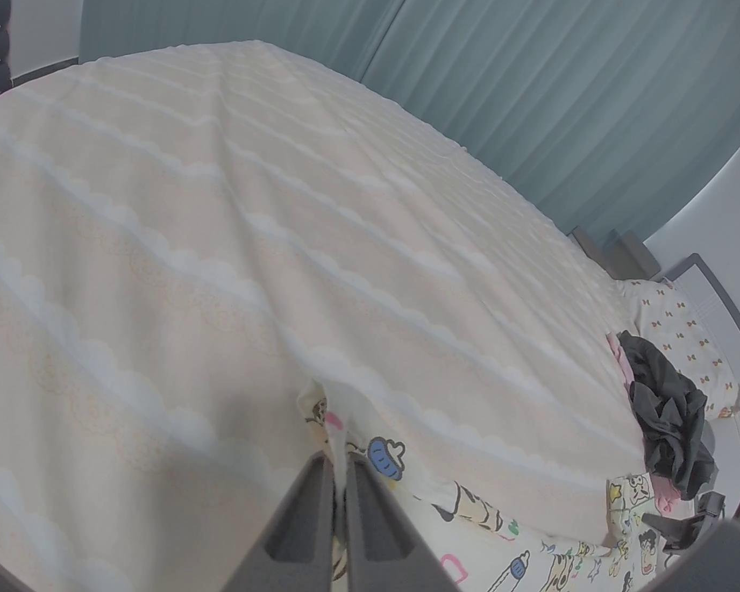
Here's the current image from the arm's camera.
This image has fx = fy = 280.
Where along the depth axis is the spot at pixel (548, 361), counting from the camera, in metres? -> 0.305 m
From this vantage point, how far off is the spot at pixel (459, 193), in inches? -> 19.5 in
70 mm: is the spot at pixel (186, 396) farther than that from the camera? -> yes
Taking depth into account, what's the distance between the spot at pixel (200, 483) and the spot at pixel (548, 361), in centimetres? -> 35.8 cm
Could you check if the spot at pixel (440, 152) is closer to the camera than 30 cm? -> no
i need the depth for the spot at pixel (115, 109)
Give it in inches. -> 7.6 in
